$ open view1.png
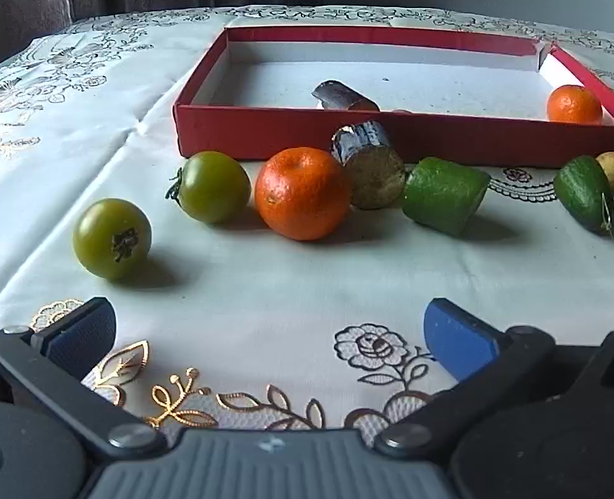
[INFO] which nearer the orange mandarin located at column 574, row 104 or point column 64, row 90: The orange mandarin located at column 574, row 104.
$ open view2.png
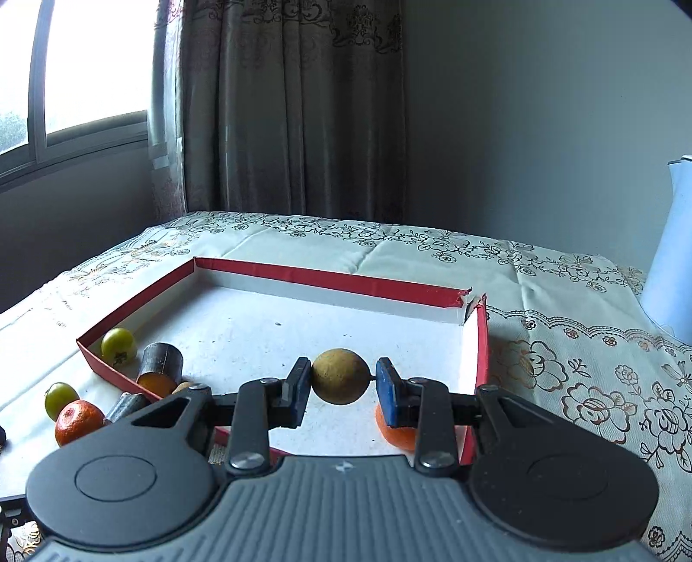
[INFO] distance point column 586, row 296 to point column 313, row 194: 81 cm.
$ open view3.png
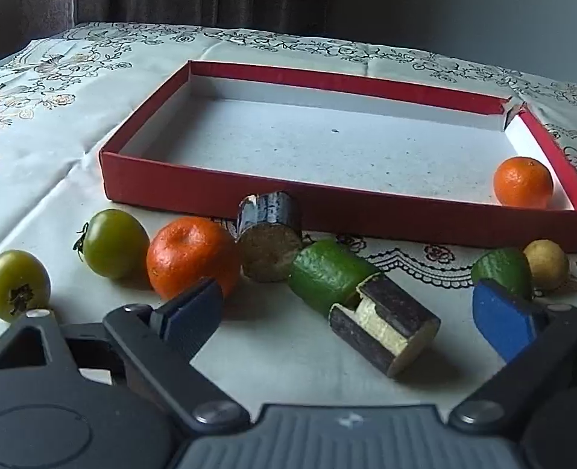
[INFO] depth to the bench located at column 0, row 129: 33 cm.
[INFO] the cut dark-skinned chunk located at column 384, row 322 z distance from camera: 18 cm.
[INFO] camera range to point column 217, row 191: 25 cm.
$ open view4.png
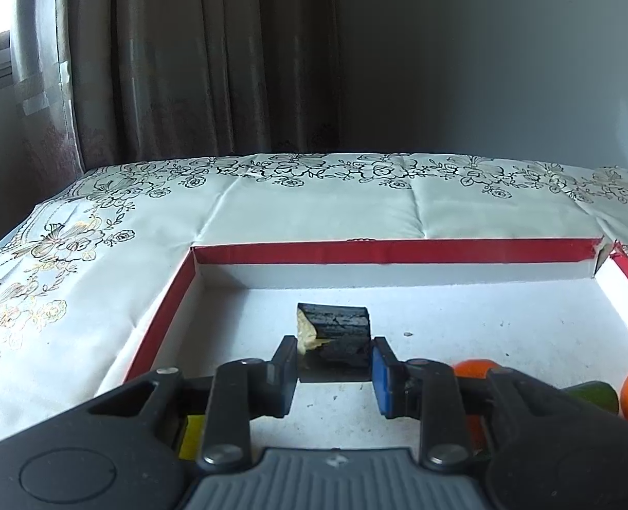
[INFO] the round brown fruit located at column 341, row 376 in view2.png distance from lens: 12 cm.
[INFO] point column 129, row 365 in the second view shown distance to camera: 24 cm.
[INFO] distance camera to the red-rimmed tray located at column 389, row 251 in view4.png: 26 cm.
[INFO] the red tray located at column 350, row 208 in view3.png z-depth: 25 cm.
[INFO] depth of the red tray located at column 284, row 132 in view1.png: 26 cm.
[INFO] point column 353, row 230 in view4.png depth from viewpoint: 34 cm.
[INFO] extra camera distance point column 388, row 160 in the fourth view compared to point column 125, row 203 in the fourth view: 7 cm.
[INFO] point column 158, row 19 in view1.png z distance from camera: 57 cm.
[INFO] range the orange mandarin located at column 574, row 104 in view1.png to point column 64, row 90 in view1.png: 43 cm.
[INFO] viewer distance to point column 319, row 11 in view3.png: 129 cm.
